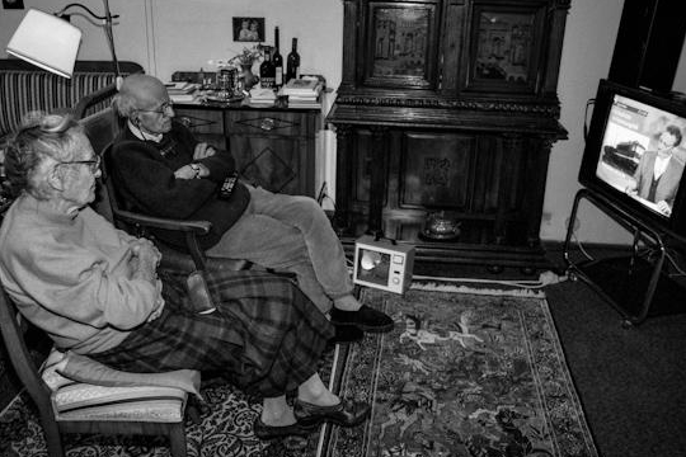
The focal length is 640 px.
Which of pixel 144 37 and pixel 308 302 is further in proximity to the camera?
pixel 144 37

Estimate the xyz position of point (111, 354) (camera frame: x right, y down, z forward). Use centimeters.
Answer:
(-76, 41, 211)

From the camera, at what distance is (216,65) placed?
176 inches

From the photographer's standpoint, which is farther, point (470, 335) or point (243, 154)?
point (243, 154)

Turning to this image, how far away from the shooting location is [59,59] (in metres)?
3.26

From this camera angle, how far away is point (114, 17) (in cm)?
430

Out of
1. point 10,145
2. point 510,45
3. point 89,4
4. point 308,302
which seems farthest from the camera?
point 89,4

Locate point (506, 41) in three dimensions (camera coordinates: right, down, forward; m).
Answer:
(0.95, -1.09, 3.71)

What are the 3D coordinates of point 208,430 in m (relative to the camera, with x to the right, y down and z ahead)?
(-0.56, 0.84, 2.69)

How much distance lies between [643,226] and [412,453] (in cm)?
183

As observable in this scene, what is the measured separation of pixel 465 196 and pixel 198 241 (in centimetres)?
191

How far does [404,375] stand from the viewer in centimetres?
306

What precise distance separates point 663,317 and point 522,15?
190cm

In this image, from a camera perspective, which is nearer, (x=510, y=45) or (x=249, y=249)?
(x=249, y=249)

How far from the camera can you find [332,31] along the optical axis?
4291mm

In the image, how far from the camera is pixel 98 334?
2.05m

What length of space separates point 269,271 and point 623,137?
7.04ft

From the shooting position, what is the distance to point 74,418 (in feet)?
6.74

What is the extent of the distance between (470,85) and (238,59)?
1.56m

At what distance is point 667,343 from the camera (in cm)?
340

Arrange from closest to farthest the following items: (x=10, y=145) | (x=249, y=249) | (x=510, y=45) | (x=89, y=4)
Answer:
(x=10, y=145), (x=249, y=249), (x=510, y=45), (x=89, y=4)

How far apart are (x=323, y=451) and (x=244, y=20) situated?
2.93 m

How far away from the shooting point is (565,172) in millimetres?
4431
